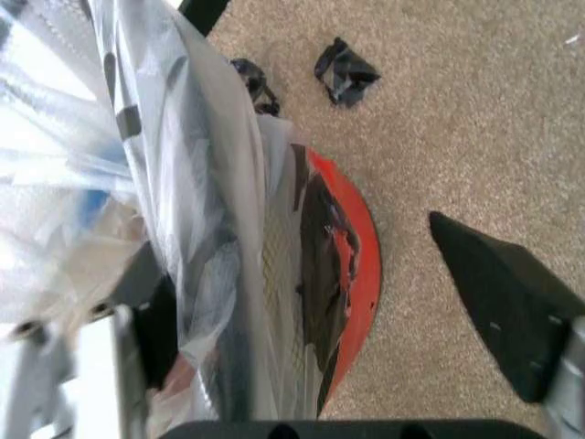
| pixel (406, 31) distance from viewpoint | 300 mm |
| camera depth of pixel (267, 60) | 382 mm |
| lens-to-pixel (378, 198) distance | 309 mm |
| pixel (378, 198) to pixel (267, 60) straight line | 198 mm |
| pixel (374, 210) distance from viewpoint | 311 mm |
| pixel (403, 180) depth | 298 mm |
| pixel (379, 233) observed depth | 307 mm |
